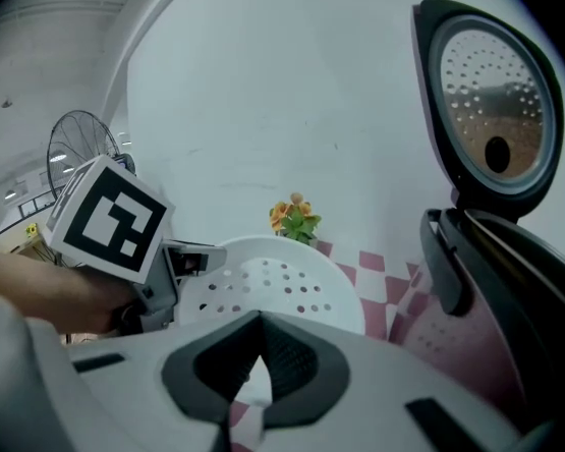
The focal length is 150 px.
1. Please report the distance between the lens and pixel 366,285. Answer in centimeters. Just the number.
28.4
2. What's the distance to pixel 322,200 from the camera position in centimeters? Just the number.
41.0
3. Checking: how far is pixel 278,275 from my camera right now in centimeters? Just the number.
25.0
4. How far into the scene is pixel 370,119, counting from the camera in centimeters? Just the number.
29.1
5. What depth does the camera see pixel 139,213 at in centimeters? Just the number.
7.6
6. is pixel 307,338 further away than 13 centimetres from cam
no
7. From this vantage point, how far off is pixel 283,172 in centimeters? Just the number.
43.1
